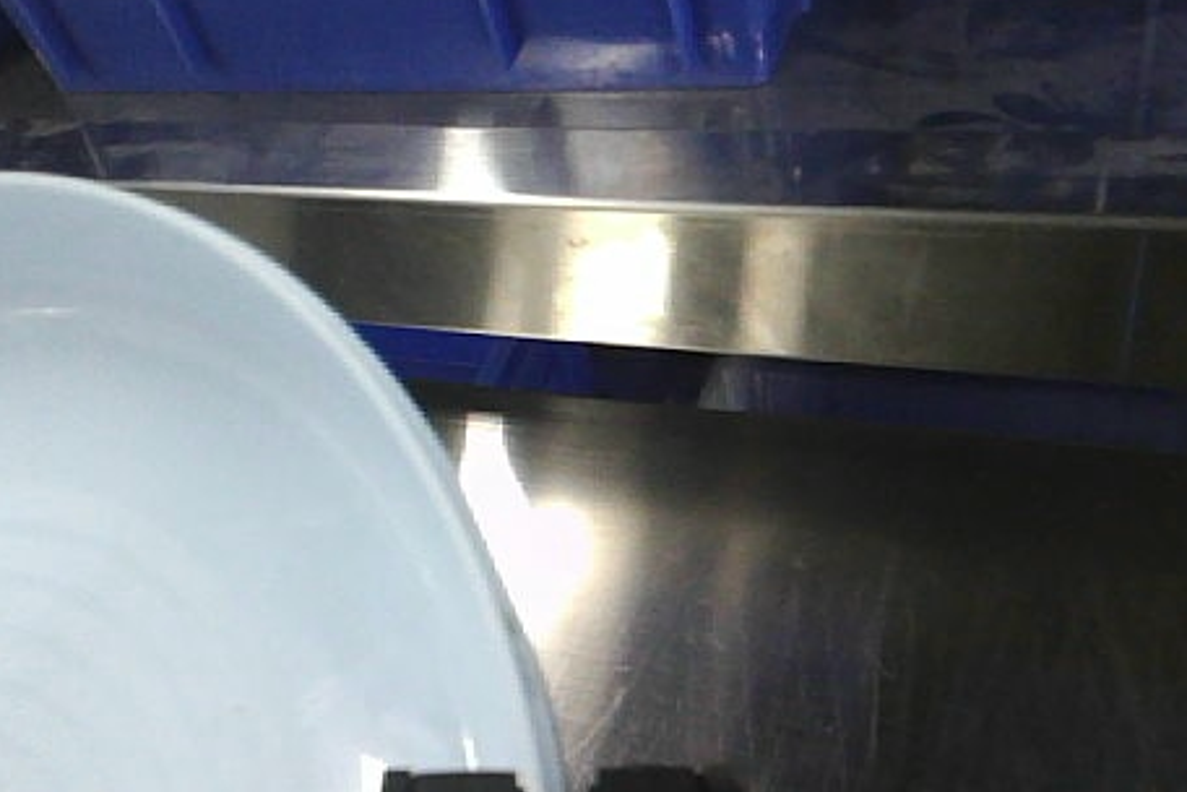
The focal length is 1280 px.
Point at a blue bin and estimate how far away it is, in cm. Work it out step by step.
Location: (121, 3)
Edge pixels: (9, 7), (803, 7)
Apparent size = 803 − 9 = 794 px
True size ≈ 29.3 cm
Distance from the camera = focal length × true size / apparent size = 1280 × 29.3 / 794 = 47.2 cm
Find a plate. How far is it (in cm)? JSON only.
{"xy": [102, 561], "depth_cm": 17.1}
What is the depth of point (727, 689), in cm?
41.2
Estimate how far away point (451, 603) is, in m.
0.137
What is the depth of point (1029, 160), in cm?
34.4
